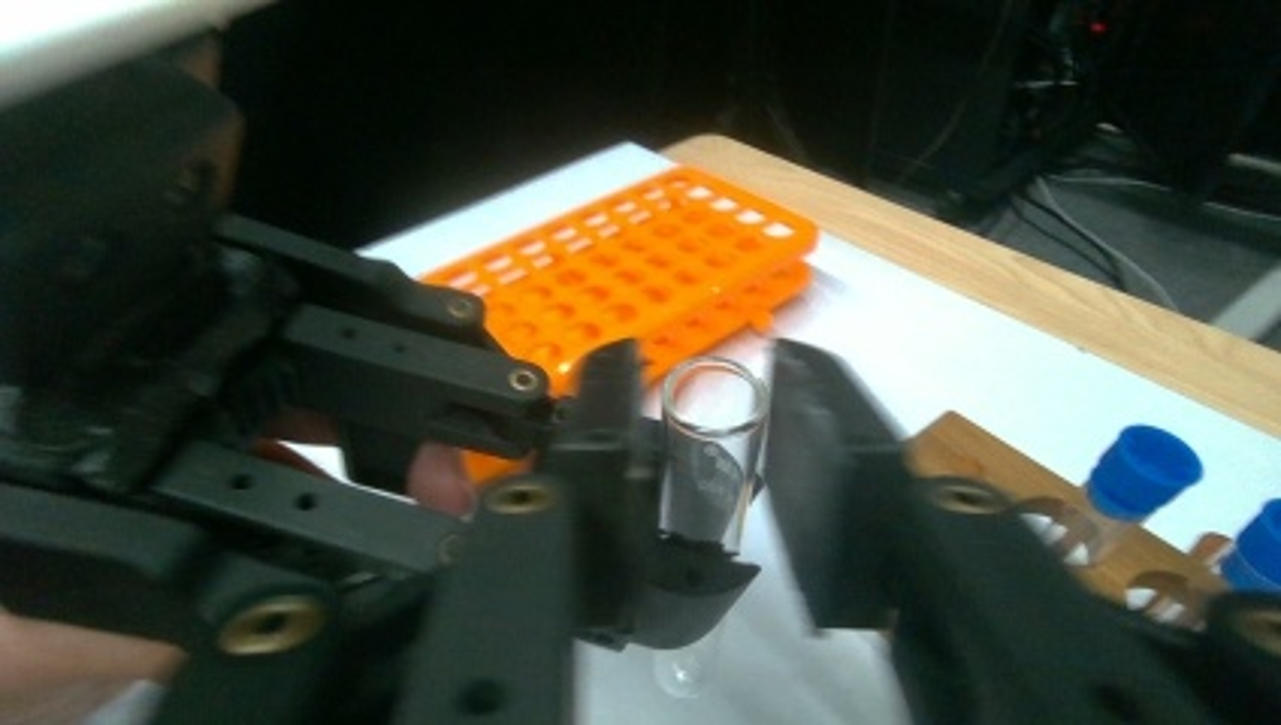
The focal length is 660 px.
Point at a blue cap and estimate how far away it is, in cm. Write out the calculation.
Location: (1146, 472)
Opposite edges: (1104, 511), (1177, 438)
Size in the image = sqrt((1177 - 1104)^2 + (511 - 438)^2) = 103 px
True size ≈ 2.2 cm
Depth = focal length * true size / size in the image = 660 * 2.2 / 103 = 14.1 cm
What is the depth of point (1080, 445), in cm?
29.9
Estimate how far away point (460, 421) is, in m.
0.127
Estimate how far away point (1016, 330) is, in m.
0.361
